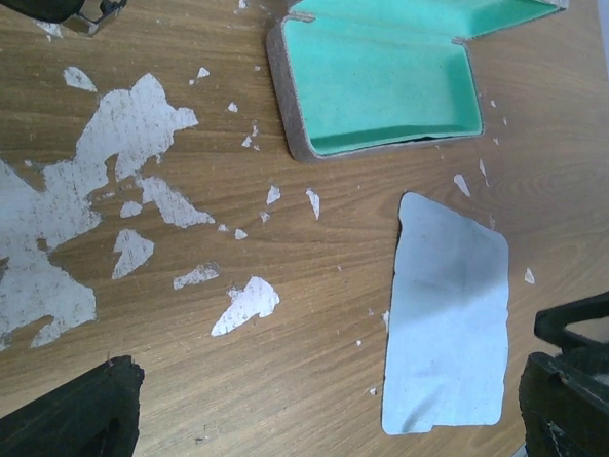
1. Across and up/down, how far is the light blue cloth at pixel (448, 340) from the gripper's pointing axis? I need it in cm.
7.8 centimetres right, then 10.2 centimetres down
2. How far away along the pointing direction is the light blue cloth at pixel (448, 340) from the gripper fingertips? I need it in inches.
5.4 inches
